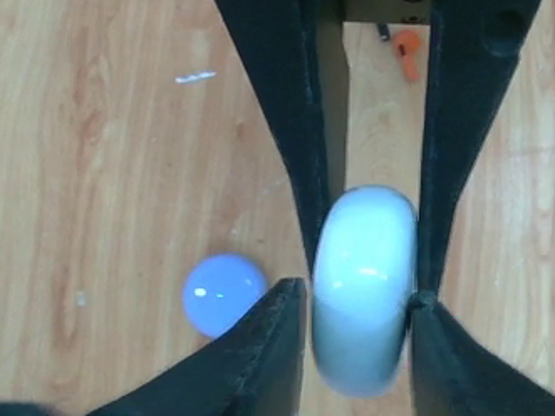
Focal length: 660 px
Query: how about point 446,183, is it farther than 0.22 metres from the camera
Write 1 for yes and 0 for no.
Result: 0
Query: how about point 148,9, is it farther than 0.3 metres from the camera
Write 1 for yes and 0 for no.
Result: 1
Query: how about point 435,309, is it farther than 0.092 metres from the camera
Write 1 for yes and 0 for no.
Result: 1
Query: how about point 207,210, is it farther than 0.2 metres from the camera
Write 1 for yes and 0 for no.
Result: 1
Query: how about point 289,10, is it farther than 0.2 metres from the camera
Write 1 for yes and 0 for no.
Result: 0
Query: how about point 185,296, is it farther than 0.68 metres from the camera
Write 1 for yes and 0 for no.
Result: 0
